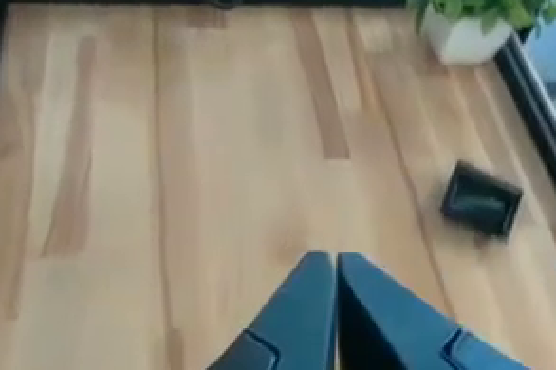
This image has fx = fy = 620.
The width of the small black dish located at x=479, y=205 is 60mm.
Measured from the camera, the small black dish located at x=479, y=205 is 522mm away.
